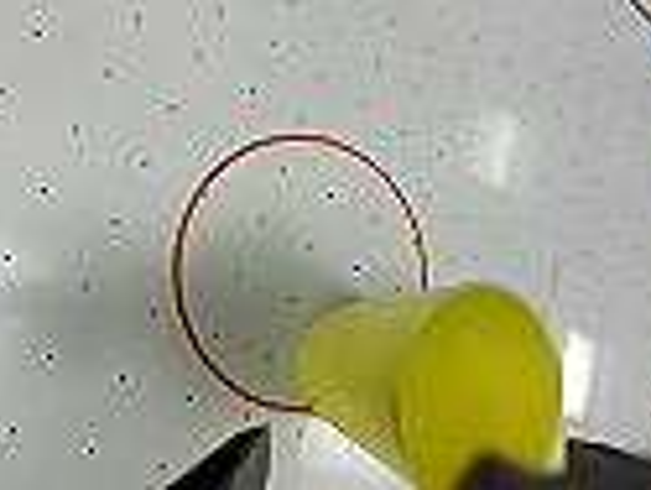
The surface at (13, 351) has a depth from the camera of 16 centimeters.
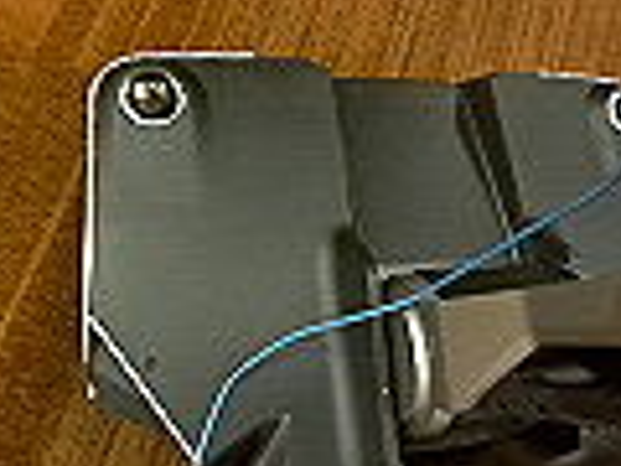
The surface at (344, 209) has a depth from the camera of 43 centimeters.
